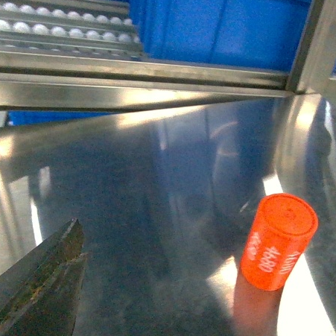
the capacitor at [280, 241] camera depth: 23.3 cm
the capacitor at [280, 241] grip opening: 4.4 cm
